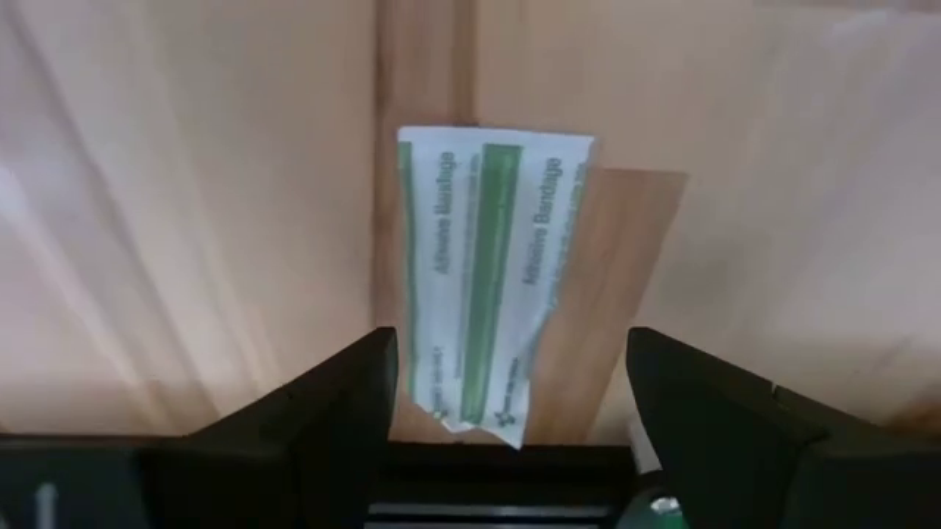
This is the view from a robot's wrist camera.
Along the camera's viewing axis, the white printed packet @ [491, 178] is 9cm out.
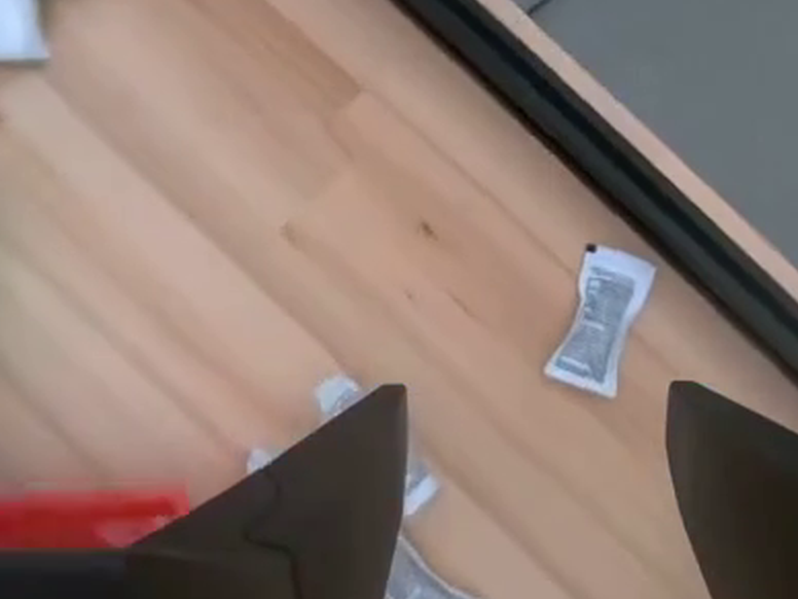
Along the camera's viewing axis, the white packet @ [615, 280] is 29cm out.
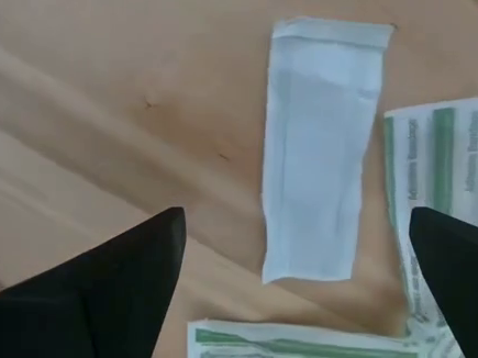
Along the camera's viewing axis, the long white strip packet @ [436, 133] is 11cm out.
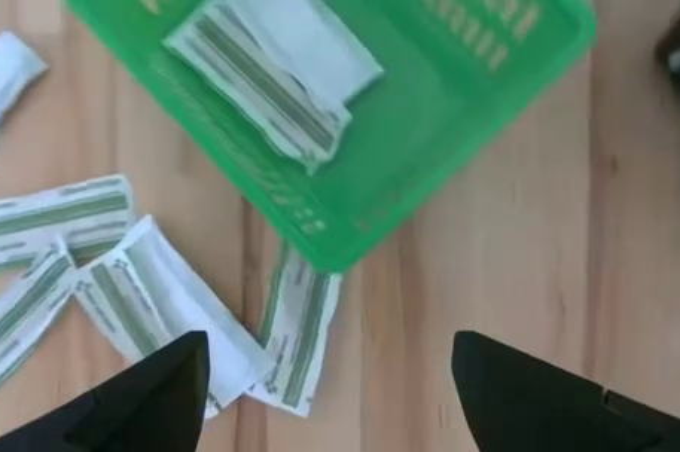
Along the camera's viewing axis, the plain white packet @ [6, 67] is 22cm out.
